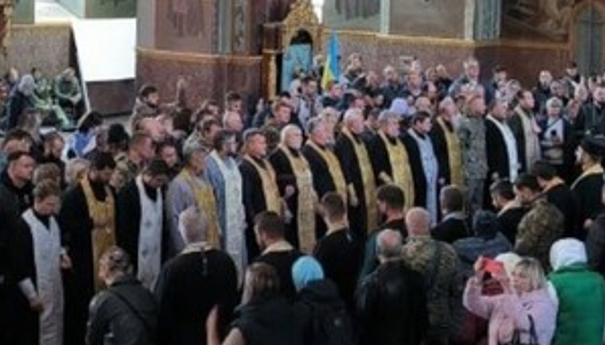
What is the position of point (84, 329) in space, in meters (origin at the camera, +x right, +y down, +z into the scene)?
(-1.78, 1.28, 11.76)

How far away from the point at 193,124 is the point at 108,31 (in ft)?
48.0

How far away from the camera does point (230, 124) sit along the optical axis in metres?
15.3

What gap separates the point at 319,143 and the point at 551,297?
5.71m

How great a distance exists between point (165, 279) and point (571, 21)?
22.5 meters

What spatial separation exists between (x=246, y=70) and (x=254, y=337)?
15444 millimetres

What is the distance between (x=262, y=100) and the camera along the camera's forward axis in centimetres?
2286

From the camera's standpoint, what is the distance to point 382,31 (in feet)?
102

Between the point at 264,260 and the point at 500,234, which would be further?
the point at 500,234

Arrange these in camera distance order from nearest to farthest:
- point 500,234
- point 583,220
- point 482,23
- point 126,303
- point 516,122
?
point 126,303, point 500,234, point 583,220, point 516,122, point 482,23

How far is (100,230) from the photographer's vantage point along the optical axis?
38.7 feet

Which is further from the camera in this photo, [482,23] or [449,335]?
[482,23]

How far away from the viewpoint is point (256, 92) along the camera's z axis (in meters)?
23.3

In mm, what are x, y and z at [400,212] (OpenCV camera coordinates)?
(682, 274, 10078)

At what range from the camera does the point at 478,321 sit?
9544 mm

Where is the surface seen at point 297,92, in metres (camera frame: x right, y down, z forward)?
(-0.07, -1.13, 20.38)

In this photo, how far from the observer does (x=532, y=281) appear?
888cm

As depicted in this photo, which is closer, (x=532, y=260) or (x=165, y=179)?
(x=532, y=260)

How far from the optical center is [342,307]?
8.41 meters

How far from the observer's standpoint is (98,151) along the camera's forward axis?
483 inches

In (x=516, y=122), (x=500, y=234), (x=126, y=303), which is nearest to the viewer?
(x=126, y=303)

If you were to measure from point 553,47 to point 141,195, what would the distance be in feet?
64.3

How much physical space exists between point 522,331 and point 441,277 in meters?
1.04
